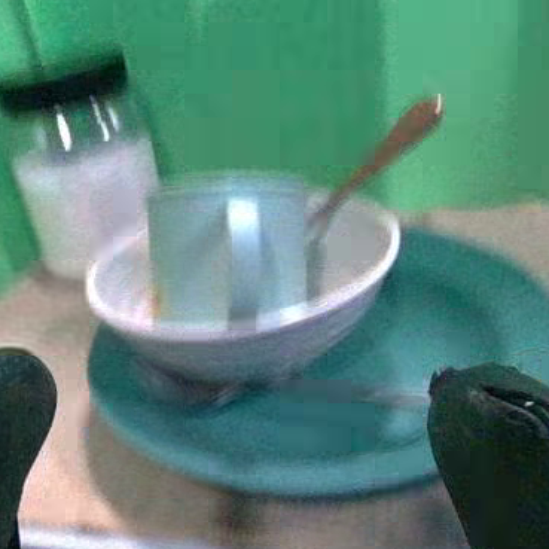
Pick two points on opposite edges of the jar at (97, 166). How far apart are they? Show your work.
Physical span ≈ 10.1 cm
Edge pixels: (18, 185), (153, 154)
Span in pixels = √((153 − 18)² + (185 − 154)²) = 139 px
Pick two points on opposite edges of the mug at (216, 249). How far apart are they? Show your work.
Physical span ≈ 6.8 cm
Edge pixels: (150, 252), (308, 246)
Span in pixels = √((308 − 150)² + (252 − 246)²) = 158 px
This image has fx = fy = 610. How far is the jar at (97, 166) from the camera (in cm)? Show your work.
Distance = focal length × physical span / span in pixels = 610 × 10.1 / 139 = 44.3 cm
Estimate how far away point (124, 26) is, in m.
0.439
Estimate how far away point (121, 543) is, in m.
0.249
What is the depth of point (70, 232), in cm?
43.8
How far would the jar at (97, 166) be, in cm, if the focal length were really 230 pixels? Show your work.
Distance = focal length × physical span / span in pixels = 230 × 10.1 / 139 = 16.7 cm
